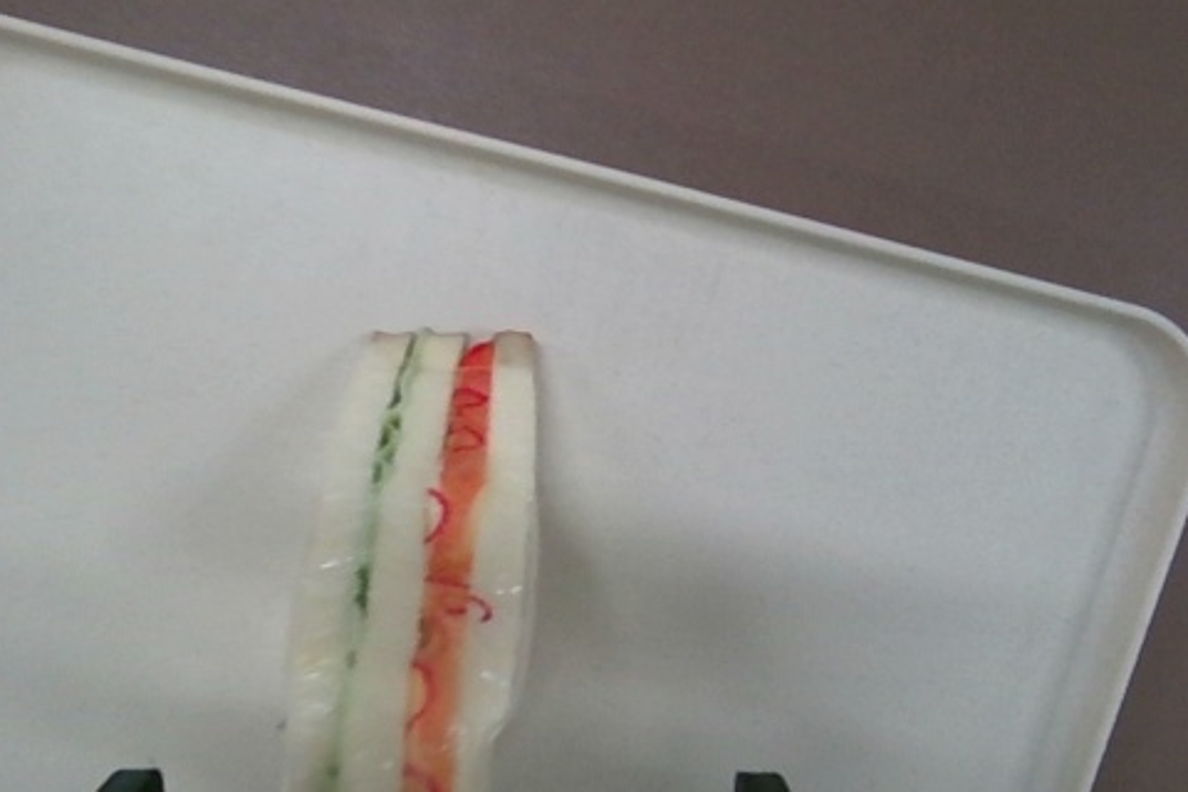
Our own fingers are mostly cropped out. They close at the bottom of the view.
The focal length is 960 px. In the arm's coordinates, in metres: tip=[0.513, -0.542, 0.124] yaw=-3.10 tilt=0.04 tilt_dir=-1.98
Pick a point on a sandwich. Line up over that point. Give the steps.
Sandwich: pixel (419, 610)
Where the gripper would land: (465, 715)
Error right in the image: about -0.009 m
Error up in the image: about 0.020 m
Image right, in the arm's axes = (cos(yaw), sin(yaw)) = (cos(-3.10), sin(-3.10)) = (-0.999, -0.042)
Image up, in the arm's axes = (-sin(yaw), cos(yaw)) = (0.042, -0.999)
Move = error right * image right + error up * image up = -0.009 * (-0.999, -0.042) + 0.020 * (0.042, -0.999) = (0.010, -0.020) m
Goal = tip + move = (0.513, -0.542) + (0.010, -0.020) = (0.523, -0.562) m
Length of the move = sqrt(0.010^2 + (-0.020)^2) = 0.022 m
Already lined up (within 0.02 m)? 0.022 >= 0.02, so no
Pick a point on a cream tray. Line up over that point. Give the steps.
Cream tray: pixel (77, 320)
Where the gripper would land: (465, 715)
Error right in the image: about -0.110 m
Error up in the image: about 0.084 m
Image right, in the arm's axes = (cos(yaw), sin(yaw)) = (cos(-3.10), sin(-3.10)) = (-0.999, -0.042)
Image up, in the arm's axes = (-sin(yaw), cos(yaw)) = (0.042, -0.999)
Move = error right * image right + error up * image up = -0.110 * (-0.999, -0.042) + 0.084 * (0.042, -0.999) = (0.113, -0.079) m
Goal = tip + move = (0.513, -0.542) + (0.113, -0.079) = (0.626, -0.621) m
Length of the move = sqrt(0.113^2 + (-0.079)^2) = 0.138 m
Already lined up (within 0.02 m)? 0.138 >= 0.02, so no
